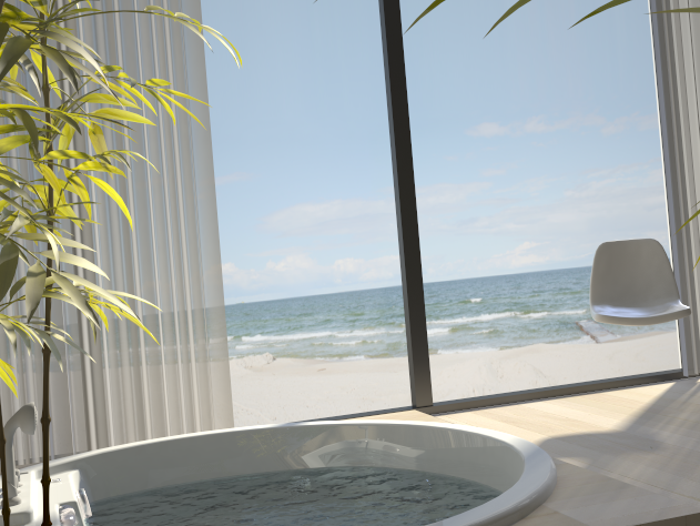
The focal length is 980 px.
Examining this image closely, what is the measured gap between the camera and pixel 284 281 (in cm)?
1448

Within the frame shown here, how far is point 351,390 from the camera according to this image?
14.6 meters

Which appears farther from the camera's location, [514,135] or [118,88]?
[514,135]

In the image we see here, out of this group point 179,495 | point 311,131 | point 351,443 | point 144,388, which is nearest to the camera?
point 179,495

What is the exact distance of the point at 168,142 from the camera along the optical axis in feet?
12.4

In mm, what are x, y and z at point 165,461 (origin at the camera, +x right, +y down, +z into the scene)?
(-593, 638, 3202)

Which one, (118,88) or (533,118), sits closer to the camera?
(118,88)

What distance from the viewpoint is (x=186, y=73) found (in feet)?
12.5

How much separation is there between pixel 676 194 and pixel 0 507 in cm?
321

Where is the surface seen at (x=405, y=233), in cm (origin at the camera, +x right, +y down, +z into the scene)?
(24, -13, 417)

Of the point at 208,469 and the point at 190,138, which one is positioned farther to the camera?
the point at 190,138

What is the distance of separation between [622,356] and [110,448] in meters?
12.7

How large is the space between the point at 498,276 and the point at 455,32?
12.3 ft

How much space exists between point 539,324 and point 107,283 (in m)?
11.8

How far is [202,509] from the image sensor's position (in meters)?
2.83

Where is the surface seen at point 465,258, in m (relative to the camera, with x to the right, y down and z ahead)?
(1.74, -0.08, 14.80)

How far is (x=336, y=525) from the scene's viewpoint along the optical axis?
2543mm

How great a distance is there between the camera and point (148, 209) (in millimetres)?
3707

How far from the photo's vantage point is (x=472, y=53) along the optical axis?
14.8 meters

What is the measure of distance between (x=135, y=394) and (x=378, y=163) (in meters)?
11.2

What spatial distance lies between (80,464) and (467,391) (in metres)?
12.1

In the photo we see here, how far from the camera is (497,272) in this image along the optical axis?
14.8 meters

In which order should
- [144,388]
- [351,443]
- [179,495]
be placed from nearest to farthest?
1. [179,495]
2. [351,443]
3. [144,388]
